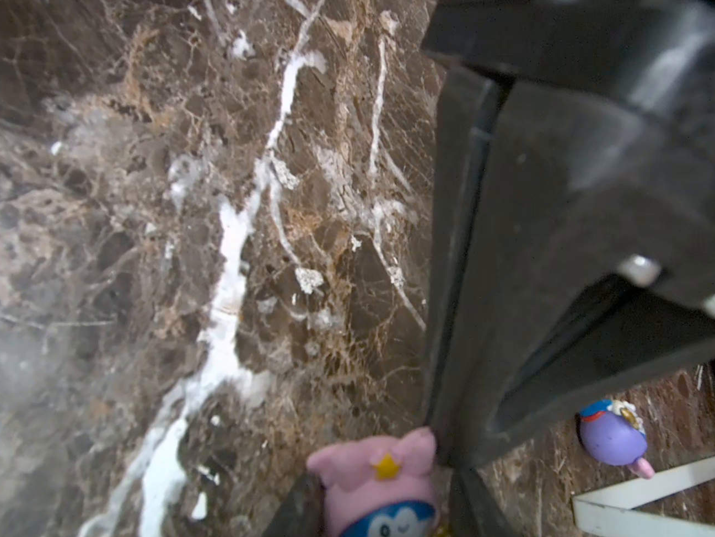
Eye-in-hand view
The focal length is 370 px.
depth reading for the point at 62,488 ... 9.3 cm.
the point at 264,308 z-depth ... 12.8 cm.
the point at 127,332 z-depth ... 10.9 cm.
d(the point at 127,332, the point at 62,488) ... 3.6 cm.
